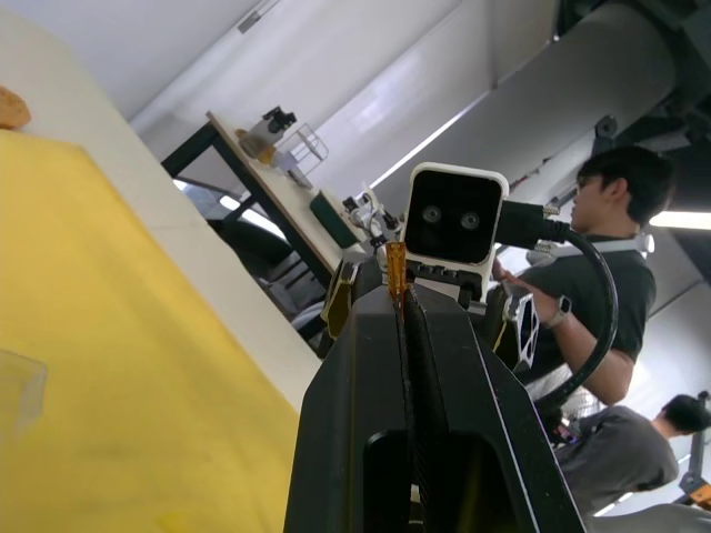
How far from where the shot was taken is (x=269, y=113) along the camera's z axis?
4.176 ft

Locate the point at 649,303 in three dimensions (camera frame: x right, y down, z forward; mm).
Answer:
(636, 82, 934)

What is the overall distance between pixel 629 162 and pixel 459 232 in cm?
99.5

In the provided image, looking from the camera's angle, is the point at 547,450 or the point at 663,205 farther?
the point at 663,205

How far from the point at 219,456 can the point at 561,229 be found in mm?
294

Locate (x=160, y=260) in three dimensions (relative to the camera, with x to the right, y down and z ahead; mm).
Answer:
(-217, -6, 484)

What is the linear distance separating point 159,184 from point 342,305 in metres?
0.588

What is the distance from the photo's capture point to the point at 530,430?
0.200 feet

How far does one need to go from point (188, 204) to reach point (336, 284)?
1.979ft

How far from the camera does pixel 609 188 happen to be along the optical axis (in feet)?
3.263

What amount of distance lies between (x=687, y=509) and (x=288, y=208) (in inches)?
43.58

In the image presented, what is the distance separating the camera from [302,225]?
1271 mm

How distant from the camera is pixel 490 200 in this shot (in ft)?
0.677

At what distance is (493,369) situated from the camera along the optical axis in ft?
0.231

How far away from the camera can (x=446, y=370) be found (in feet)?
0.216

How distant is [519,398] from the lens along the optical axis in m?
0.066

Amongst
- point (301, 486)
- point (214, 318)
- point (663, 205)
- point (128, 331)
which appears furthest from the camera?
point (663, 205)

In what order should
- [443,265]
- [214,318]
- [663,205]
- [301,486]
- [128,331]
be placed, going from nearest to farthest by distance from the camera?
1. [301,486]
2. [443,265]
3. [128,331]
4. [214,318]
5. [663,205]

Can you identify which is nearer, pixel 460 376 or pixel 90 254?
pixel 460 376

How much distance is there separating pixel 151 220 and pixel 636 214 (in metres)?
1.002

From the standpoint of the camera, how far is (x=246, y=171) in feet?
4.046

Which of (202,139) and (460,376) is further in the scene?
(202,139)

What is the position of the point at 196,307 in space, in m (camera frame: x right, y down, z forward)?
(-0.174, 0.045, 0.476)
